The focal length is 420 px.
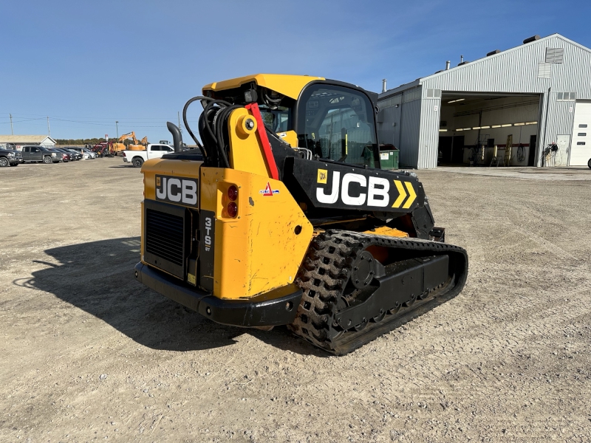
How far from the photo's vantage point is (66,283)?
527cm

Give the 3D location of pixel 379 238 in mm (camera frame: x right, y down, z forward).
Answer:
(717, 142, 3629)

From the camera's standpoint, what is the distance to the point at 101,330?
3918mm

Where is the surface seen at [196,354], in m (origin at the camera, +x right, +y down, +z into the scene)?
(-0.81, 1.08, 3.46)

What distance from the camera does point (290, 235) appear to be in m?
3.22

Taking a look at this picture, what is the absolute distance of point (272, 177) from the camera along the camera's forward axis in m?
3.14

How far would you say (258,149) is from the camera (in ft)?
10.2

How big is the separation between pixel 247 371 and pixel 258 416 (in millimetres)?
537

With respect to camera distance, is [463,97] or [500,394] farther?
[463,97]

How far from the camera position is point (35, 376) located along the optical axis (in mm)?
3131

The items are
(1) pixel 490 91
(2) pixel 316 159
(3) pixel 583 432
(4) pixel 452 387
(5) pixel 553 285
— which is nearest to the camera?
(3) pixel 583 432

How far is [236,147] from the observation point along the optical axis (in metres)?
2.96

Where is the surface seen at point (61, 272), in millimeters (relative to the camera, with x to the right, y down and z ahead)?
(-3161, 684, 5734)

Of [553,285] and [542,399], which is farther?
[553,285]

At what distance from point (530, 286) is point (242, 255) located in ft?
12.8

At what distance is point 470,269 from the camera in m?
5.93

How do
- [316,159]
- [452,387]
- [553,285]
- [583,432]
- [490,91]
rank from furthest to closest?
[490,91] → [553,285] → [316,159] → [452,387] → [583,432]

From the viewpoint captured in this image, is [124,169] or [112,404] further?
[124,169]

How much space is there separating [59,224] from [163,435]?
812 cm

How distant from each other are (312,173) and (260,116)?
60 cm

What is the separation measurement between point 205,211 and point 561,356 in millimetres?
3056

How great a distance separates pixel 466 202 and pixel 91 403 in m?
11.6

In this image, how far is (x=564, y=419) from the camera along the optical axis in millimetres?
2613
